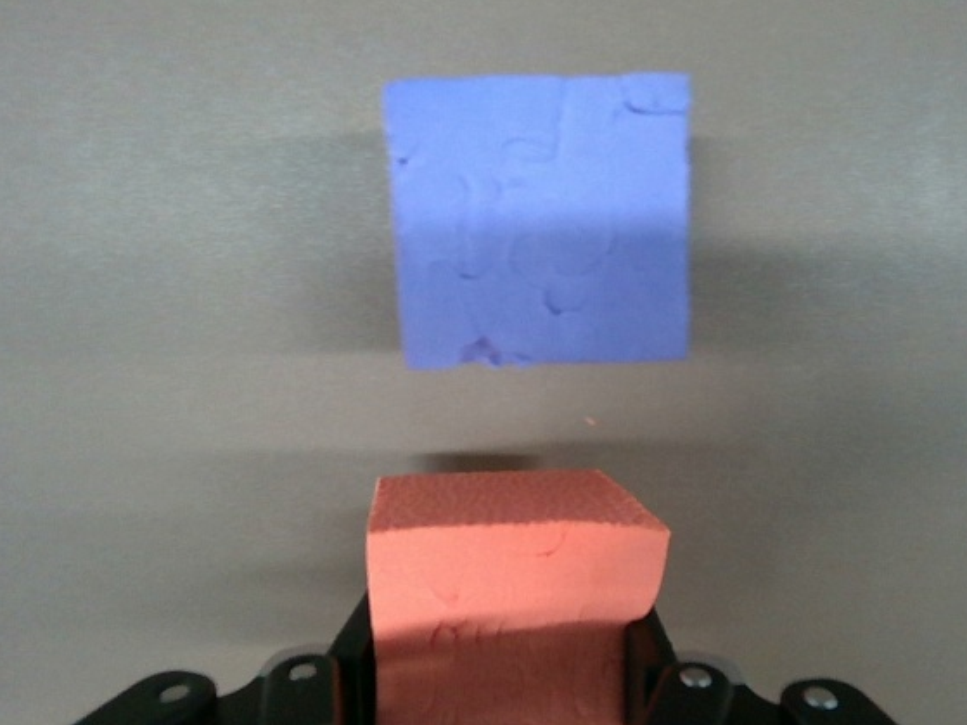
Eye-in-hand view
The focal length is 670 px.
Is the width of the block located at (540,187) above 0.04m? Yes
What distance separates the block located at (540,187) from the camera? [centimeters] Roughly 13.7cm
